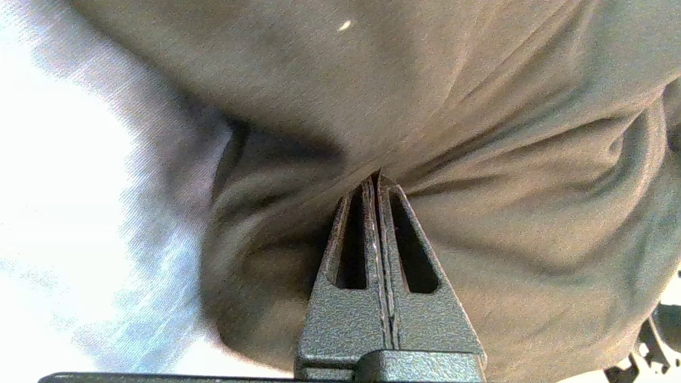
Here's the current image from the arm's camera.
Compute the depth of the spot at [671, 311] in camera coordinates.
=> Roughly 39.0 centimeters.
